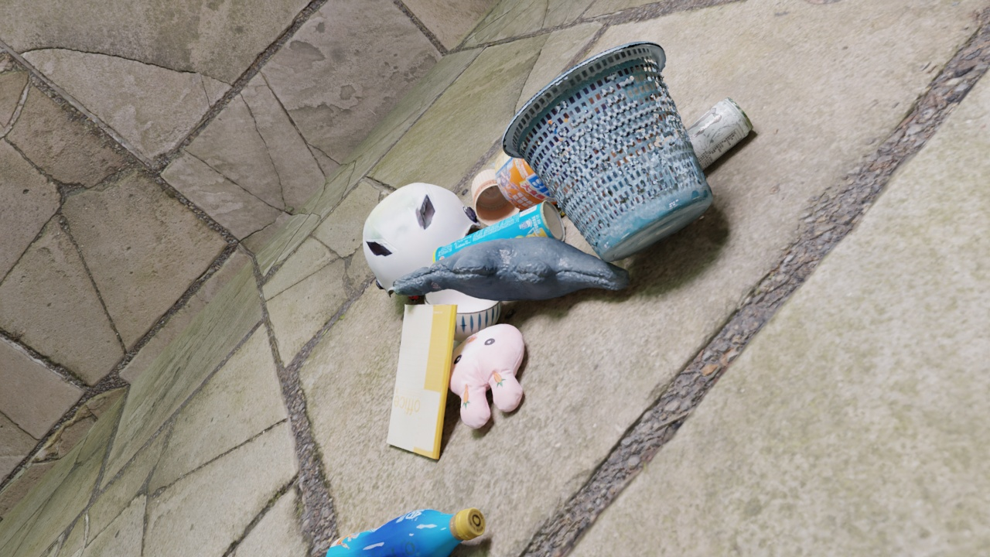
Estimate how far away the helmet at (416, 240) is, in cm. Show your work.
Opposite edges: (367, 264), (453, 192)
True size: about 20.8 cm
Apparent size = sqrt((453 - 367)^2 + (264 - 192)^2) = 112 px
Focal length: about 710 px
Distance from the camera = focal length * true size / apparent size = 710 * 20.8 / 112 = 131.9 cm
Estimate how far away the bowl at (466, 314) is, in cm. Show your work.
Opposite edges: (424, 297), (499, 315)
True size: about 11.6 cm
Apparent size = sqrt((499 - 424)^2 + (315 - 297)^2) = 77 px
Distance from the camera = focal length * true size / apparent size = 710 * 11.6 / 77 = 107.0 cm
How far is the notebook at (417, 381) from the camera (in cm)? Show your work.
Opposite edges: (434, 304), (415, 453)
True size: about 21.1 cm
Apparent size = sqrt((434 - 415)^2 + (453 - 304)^2) = 150 px
Distance from the camera = focal length * true size / apparent size = 710 * 21.1 / 150 = 99.9 cm
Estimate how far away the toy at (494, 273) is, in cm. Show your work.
Opposite edges: (394, 280), (629, 280)
True size: about 32.7 cm
Apparent size = 629 - 394 = 235 px
Distance from the camera = focal length * true size / apparent size = 710 * 32.7 / 235 = 98.8 cm
